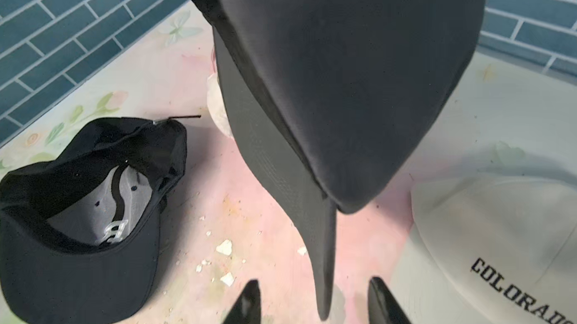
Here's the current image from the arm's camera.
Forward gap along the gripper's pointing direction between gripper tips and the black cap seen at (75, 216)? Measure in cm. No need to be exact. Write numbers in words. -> twenty-four centimetres
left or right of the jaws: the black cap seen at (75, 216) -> left
